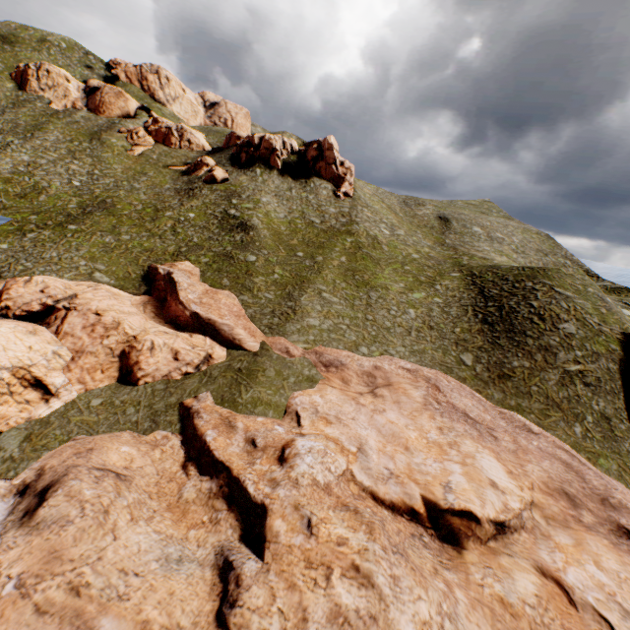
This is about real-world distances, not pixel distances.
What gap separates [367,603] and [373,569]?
1106 millimetres

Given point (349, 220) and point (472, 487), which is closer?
point (472, 487)

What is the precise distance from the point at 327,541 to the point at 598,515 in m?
16.8

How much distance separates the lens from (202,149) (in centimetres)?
6938

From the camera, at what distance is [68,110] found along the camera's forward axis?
64.4 metres

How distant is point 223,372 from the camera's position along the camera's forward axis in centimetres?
2539

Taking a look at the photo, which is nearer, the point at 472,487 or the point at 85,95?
the point at 472,487

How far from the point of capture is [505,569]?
1503 cm

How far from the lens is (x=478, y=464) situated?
19.3m

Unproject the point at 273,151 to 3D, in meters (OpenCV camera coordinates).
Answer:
(-7.61, -29.82, 57.31)

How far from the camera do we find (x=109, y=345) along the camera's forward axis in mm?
24844

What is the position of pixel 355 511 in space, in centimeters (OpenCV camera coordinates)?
(194, 932, 1495)

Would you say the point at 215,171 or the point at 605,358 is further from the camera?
the point at 215,171

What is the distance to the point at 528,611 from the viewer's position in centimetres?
1371

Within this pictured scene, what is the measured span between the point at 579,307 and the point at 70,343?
156 feet

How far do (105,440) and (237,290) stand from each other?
1922 centimetres

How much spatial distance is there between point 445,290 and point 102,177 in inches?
2249

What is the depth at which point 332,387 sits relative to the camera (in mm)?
25125

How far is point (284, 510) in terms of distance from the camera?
14336 mm

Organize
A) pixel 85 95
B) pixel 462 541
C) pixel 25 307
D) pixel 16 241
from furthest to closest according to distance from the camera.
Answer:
pixel 85 95 > pixel 16 241 > pixel 25 307 > pixel 462 541

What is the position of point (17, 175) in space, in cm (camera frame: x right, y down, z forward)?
(-4434, -2074, 4691)

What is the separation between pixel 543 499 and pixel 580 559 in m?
3.04

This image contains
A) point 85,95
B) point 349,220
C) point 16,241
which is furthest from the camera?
point 85,95
